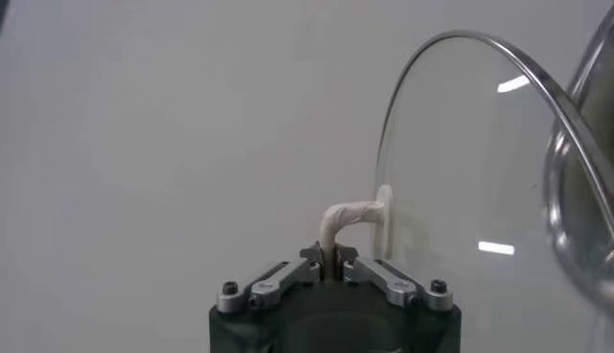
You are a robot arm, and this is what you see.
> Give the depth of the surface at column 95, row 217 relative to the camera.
It's 21.2 in away.
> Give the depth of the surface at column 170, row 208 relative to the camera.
It's 20.5 in away.
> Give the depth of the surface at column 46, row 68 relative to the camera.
It's 22.7 in away.
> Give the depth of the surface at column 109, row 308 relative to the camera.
It's 20.2 in away.
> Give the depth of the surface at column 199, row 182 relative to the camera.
It's 20.2 in away.
